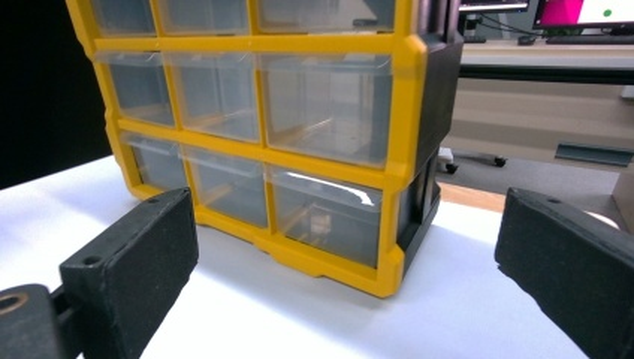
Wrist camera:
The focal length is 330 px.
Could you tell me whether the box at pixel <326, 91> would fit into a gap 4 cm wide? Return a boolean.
false
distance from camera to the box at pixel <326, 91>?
approx. 9.5 in
